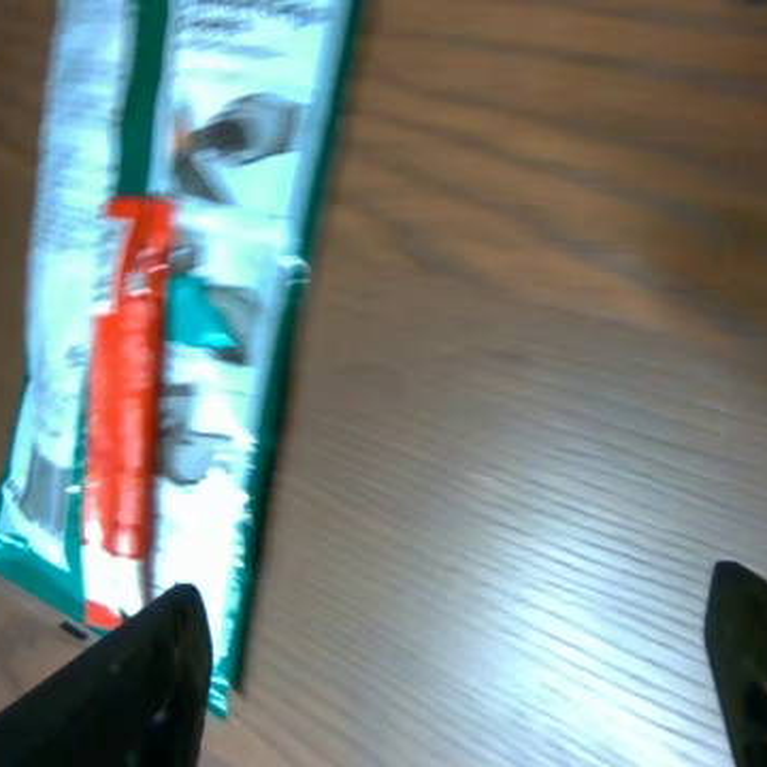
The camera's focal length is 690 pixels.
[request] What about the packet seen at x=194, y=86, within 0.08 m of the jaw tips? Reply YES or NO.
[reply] NO.
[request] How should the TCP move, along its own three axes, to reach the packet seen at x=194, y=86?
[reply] 0.079 m left; 0.066 m up; 0.165 m forward.
